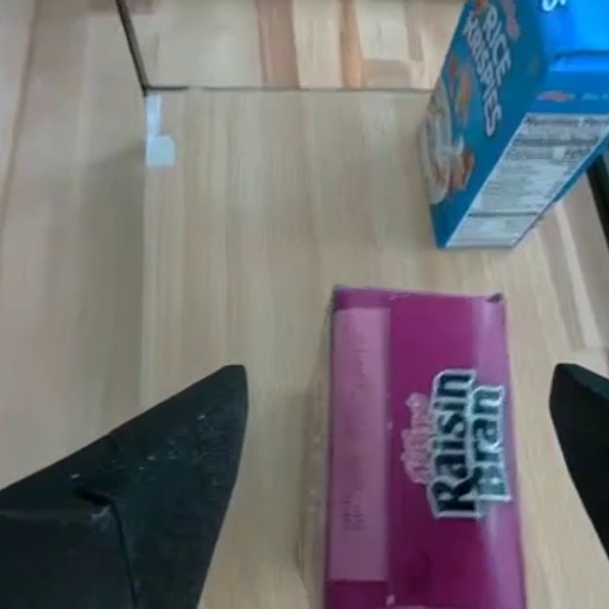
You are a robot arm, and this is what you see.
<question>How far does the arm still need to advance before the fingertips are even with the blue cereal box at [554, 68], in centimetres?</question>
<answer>8.4 centimetres</answer>
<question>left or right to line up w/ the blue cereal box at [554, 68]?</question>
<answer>Right</answer>
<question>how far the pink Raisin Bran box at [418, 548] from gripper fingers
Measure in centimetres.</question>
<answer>3.0 centimetres</answer>
